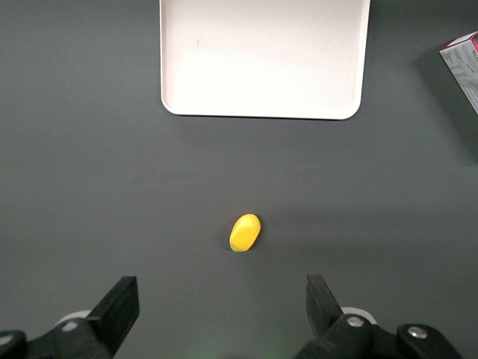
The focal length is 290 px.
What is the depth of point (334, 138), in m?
0.561
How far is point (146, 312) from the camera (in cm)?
65.3
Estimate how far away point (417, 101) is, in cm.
54.1
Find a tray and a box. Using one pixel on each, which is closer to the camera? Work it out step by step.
Tray: pixel (261, 56), depth ≈ 53.9 cm
Box: pixel (464, 63), depth ≈ 48.8 cm
Comparison: 48.8 < 53.9
Closer to the camera: box
